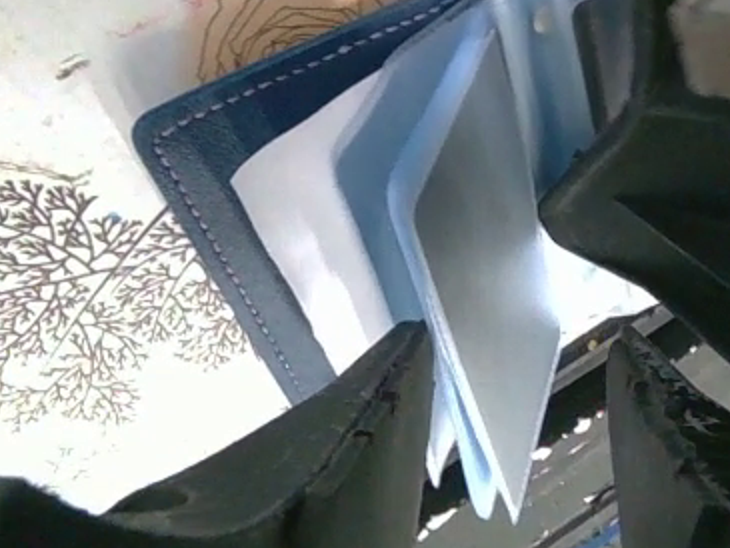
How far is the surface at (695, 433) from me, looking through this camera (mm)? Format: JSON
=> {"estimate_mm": 90}
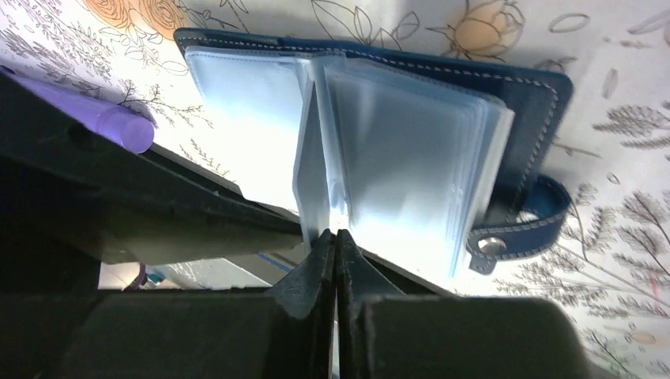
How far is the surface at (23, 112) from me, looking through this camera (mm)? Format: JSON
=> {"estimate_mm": 75}
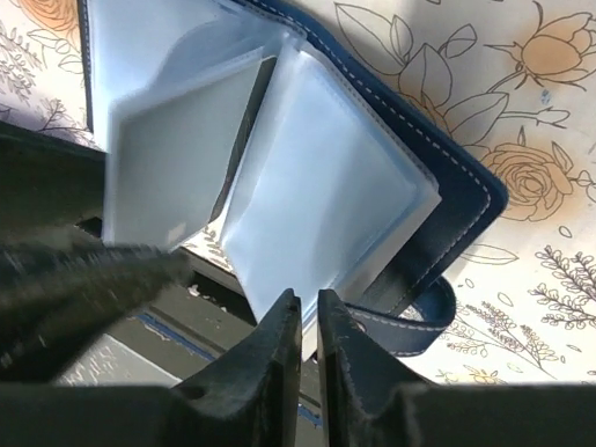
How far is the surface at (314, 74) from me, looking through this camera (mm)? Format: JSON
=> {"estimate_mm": 146}
